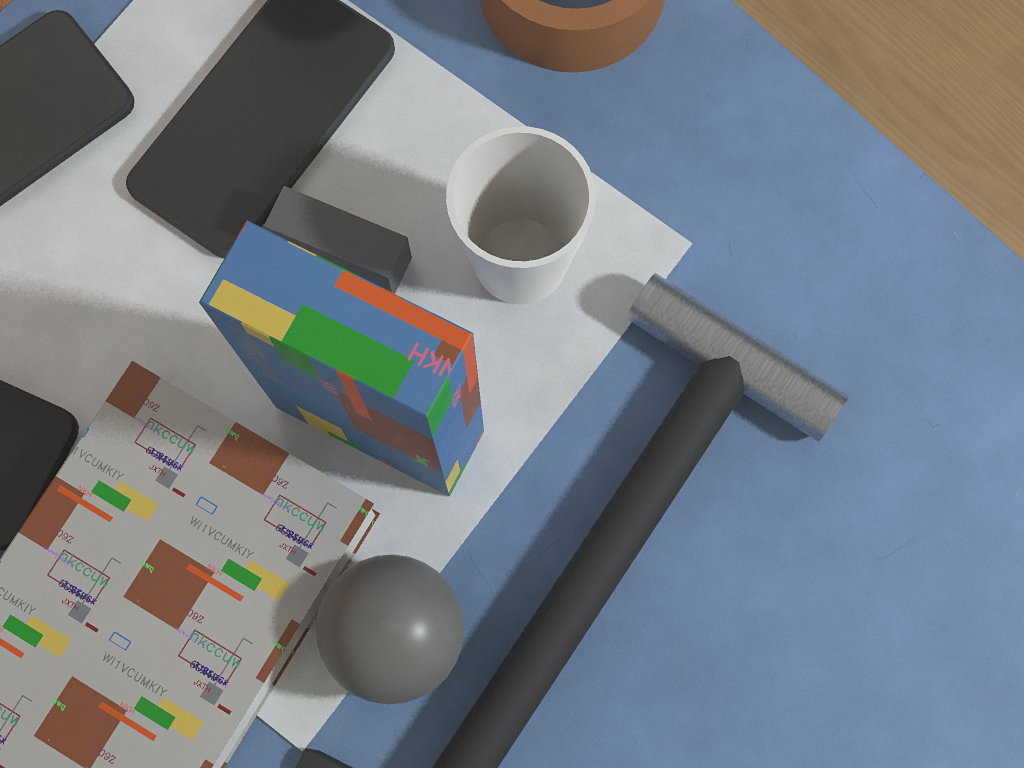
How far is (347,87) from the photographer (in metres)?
0.769

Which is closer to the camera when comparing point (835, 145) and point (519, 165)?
point (519, 165)

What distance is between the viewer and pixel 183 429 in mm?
704

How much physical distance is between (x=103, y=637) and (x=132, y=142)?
25.4 cm

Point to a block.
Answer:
(341, 238)

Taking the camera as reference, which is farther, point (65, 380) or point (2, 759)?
point (65, 380)

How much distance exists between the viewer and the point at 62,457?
72.8cm

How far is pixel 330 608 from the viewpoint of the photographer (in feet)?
2.176

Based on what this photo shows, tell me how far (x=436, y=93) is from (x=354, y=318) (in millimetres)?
254

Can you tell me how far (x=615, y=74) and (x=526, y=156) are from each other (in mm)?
113

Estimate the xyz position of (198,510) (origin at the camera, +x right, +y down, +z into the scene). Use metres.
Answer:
(-0.144, 0.058, 0.695)

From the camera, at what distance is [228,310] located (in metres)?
0.558

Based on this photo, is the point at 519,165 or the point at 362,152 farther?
the point at 362,152

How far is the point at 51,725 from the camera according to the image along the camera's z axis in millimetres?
673

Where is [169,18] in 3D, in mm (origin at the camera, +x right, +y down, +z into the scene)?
(-179, -191, 787)

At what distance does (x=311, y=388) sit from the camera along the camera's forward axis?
2.039ft

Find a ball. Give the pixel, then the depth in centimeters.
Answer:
[389, 629], 64.9 centimeters

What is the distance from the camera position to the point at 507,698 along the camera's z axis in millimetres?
682

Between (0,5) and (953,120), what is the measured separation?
950mm
